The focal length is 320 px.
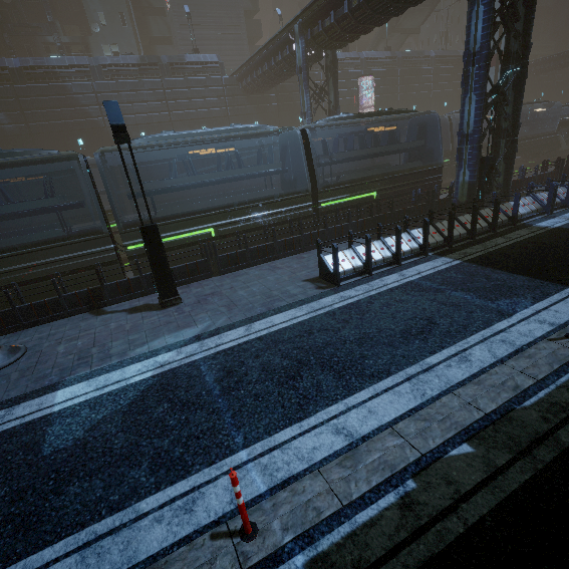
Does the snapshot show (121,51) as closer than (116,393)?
No

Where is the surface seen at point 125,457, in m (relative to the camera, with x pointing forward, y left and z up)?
(4.71, 2.37, -2.58)

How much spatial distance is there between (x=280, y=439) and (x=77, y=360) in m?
5.63

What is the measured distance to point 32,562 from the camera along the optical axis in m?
3.51

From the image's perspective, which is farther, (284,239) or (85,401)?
(284,239)

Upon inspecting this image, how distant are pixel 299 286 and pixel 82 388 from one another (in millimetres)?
6126

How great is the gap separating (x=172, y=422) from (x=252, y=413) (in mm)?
1344

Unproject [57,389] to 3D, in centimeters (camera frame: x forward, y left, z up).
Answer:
(652, 468, -218)

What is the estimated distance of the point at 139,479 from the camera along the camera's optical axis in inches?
170

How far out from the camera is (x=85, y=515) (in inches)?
155

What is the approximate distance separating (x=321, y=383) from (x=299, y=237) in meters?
8.23

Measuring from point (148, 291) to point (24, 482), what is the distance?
7.02 m

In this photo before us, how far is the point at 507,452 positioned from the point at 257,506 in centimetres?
319

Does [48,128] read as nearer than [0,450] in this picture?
No

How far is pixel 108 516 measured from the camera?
12.8 ft

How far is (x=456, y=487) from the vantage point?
3.71 metres

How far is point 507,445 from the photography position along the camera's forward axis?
163 inches

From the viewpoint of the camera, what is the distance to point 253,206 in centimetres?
1332

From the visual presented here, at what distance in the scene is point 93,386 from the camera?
645cm

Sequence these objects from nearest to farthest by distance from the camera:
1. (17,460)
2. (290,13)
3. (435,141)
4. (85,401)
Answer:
(17,460)
(85,401)
(435,141)
(290,13)

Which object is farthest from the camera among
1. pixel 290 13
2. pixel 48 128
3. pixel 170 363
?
pixel 290 13

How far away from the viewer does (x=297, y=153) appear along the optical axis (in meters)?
14.2

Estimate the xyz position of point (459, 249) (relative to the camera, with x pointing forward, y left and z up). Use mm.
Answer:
(11185, -6021, 1193)
